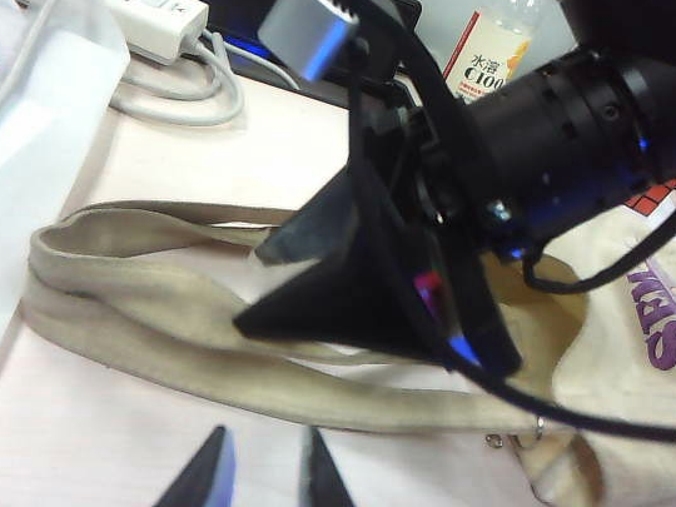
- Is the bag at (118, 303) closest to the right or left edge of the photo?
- left
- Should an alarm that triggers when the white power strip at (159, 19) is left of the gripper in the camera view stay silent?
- no
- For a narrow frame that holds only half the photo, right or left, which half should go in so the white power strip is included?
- left
